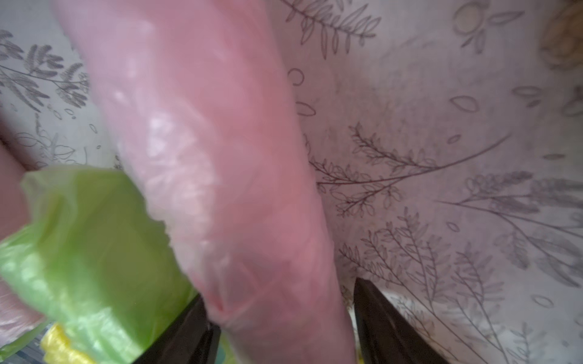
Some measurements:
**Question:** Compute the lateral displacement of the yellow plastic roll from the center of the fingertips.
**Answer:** 0.119 metres left

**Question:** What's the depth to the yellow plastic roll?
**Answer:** 0.107 metres

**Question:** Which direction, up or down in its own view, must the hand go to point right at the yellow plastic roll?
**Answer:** down

